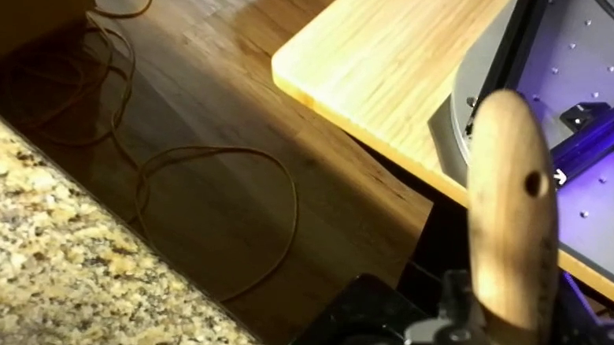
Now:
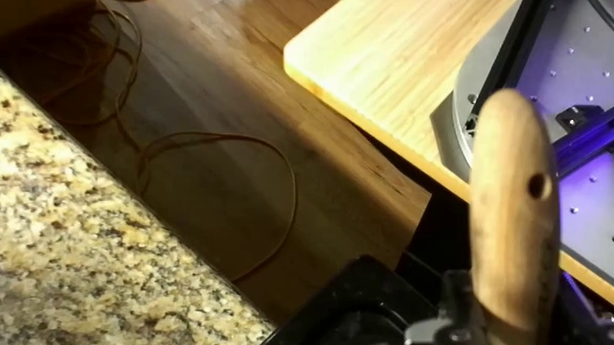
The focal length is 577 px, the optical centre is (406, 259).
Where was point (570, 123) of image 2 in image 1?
[575, 122]
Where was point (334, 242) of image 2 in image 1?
[337, 252]
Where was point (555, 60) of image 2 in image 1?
[556, 56]
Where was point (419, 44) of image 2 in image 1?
[413, 47]
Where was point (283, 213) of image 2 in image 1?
[285, 225]
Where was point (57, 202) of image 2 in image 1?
[38, 231]
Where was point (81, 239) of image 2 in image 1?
[65, 270]
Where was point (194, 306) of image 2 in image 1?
[187, 336]
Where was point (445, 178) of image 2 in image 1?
[445, 186]
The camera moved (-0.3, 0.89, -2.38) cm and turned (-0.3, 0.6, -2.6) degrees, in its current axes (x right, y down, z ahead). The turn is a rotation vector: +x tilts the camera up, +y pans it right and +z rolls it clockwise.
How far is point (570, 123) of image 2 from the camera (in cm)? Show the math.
Match in image 1: (575, 122)
Lens distortion: small
With the camera's turn undone = (575, 122) rotated by (0.3, -0.6, 2.6) degrees = (575, 127)
Disparity in x = 575 − 570 = 5 px, too small to triangulate
Estimated depth ≈ 49.3 cm
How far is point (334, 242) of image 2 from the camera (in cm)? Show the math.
Match in image 1: (337, 252)
Lens distortion: small
With the camera's turn undone = (337, 252) rotated by (0.3, -0.6, 2.6) degrees = (331, 246)
Disparity in y = 246 − 242 = 4 px, too small to triangulate
Estimated depth ≈ 140.8 cm
